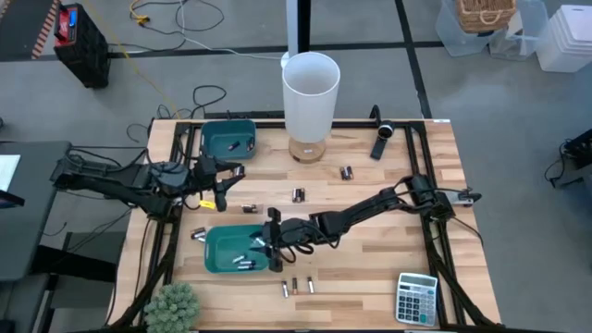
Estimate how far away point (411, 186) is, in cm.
71.6
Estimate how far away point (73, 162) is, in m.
0.716
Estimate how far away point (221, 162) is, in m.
0.785
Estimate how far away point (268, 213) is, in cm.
86.7
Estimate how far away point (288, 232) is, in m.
0.741
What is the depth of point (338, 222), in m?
0.768
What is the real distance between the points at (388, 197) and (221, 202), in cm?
40.2
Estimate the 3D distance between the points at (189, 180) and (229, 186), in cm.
11.0
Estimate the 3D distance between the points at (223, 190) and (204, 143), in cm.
13.5
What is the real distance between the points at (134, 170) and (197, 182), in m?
0.150
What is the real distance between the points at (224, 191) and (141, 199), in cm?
30.9
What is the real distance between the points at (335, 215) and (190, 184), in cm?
37.8
